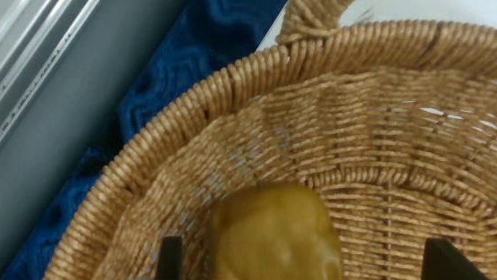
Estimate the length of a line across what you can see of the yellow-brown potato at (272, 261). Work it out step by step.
Physical span ≈ 5.0 cm
Edges: (210, 261), (342, 261)
Span in the image = 342 - 210 = 132 px
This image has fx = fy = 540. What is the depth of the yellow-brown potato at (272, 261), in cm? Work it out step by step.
Depth = focal length × physical span / span in the image = 540 × 5.0 / 132 = 20.5 cm
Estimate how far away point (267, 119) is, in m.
0.232
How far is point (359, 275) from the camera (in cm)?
24.6
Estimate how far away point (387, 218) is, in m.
0.249
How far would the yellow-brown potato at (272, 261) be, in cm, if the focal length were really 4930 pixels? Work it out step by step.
Depth = focal length × physical span / span in the image = 4930 × 5.0 / 132 = 186.7 cm
